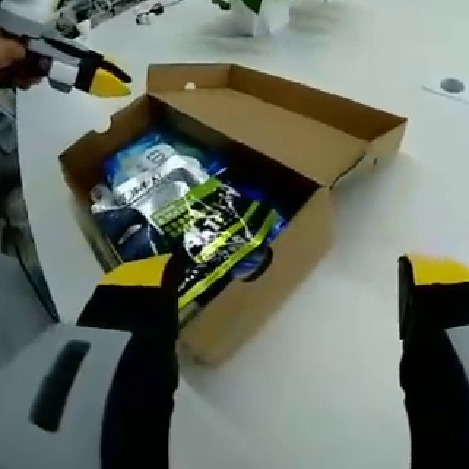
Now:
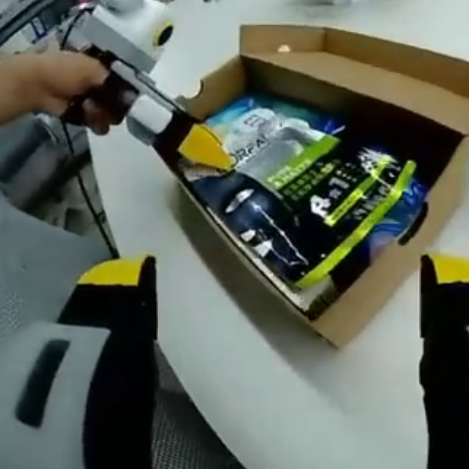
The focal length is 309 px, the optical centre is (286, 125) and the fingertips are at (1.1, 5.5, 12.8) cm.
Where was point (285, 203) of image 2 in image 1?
[165, 239]
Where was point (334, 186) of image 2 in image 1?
[207, 226]
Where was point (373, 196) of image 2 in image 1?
[237, 239]
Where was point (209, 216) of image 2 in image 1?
[108, 246]
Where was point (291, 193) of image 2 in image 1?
[171, 230]
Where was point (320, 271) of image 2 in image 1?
[186, 300]
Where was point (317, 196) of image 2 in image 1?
[192, 235]
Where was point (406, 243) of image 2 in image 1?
[253, 281]
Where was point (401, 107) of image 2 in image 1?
[266, 156]
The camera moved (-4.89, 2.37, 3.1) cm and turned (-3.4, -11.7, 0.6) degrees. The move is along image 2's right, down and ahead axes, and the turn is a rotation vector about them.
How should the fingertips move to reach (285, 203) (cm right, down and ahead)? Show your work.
Match in image 1: (165, 239)
Lens distortion: too large to triangulate
Depth by eye: about 21.3 cm
Right of the camera: about -0.1 cm
Down from the camera: about 5.6 cm
Offset = (right, down, depth) - fingertips = (-0.1, 5.6, 21.3) - (1.1, 5.5, 12.8) = (-1.2, 0.1, 8.5) cm
Is that point where the fingertips would close? no
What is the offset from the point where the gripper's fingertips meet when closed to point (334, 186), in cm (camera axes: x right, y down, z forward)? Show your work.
Match in image 1: (207, 226)
Lens distortion: too large to triangulate
Depth by eye: about 21.9 cm
Right of the camera = (x - centre x) * depth / focal length = (334 - 286) * 21.9 / 309 = 3.4 cm
Down from the camera = (y - centre y) * depth / focal length = (186 - 125) * 21.9 / 309 = 4.3 cm
Offset = (right, down, depth) - fingertips = (3.4, 4.3, 21.9) - (1.1, 5.5, 12.8) = (2.3, -1.2, 9.1) cm
Is that point where the fingertips would close? no
